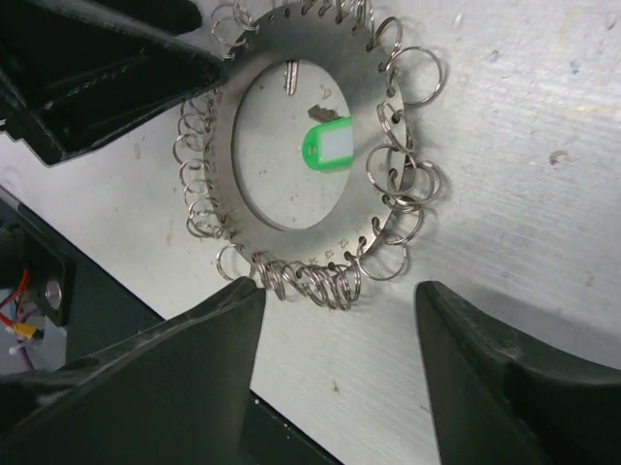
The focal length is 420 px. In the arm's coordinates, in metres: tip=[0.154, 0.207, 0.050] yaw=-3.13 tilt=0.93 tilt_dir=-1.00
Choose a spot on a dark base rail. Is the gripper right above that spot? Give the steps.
Dark base rail: at (133, 319)
Where the gripper would land: (402, 261)
Offset right in the image ≈ -0.232 m
Offset up in the image ≈ -0.072 m
Image right, in the arm's axes = (cos(yaw), sin(yaw)) = (cos(-3.13), sin(-3.13)) = (-1.000, -0.012)
Image up, in the arm's axes = (-sin(yaw), cos(yaw)) = (0.012, -1.000)
Move = offset right * image right + offset up * image up = -0.232 * (-1.000, -0.012) + (-0.072) * (0.012, -1.000) = (0.231, 0.075) m
Target = tip + move = (0.154, 0.207) + (0.231, 0.075) = (0.385, 0.282) m
Length of the move = sqrt(0.231^2 + 0.075^2) = 0.243 m
Lined up (within 0.02 m)? 0.243 >= 0.02, so no
